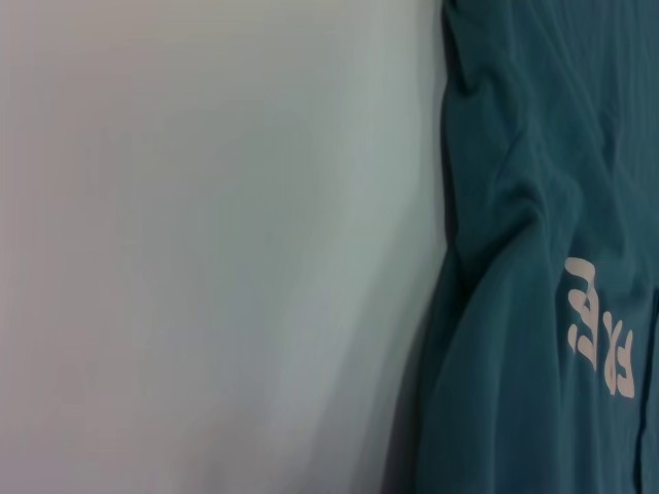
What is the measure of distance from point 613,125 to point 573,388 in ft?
0.697

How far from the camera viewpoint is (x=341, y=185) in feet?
0.660

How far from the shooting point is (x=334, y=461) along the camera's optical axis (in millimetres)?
185

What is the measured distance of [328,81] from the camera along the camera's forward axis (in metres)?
0.201

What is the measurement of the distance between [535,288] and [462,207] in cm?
4.2

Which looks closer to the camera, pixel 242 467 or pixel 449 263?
pixel 242 467

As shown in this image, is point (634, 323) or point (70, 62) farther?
point (634, 323)

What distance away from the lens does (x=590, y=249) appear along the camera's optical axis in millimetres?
373

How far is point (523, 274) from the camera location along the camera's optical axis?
0.236m

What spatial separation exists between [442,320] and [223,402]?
0.342ft

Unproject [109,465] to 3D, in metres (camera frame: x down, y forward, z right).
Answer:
(0.044, 0.130, -0.044)

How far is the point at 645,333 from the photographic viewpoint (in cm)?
47.3

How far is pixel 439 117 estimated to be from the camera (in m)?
0.258

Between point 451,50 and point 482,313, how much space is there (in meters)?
0.120

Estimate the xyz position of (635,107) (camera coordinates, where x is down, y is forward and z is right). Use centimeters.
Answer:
(-11.8, 52.0, 25.6)

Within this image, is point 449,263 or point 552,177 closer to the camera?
point 449,263

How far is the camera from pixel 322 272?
0.621 ft
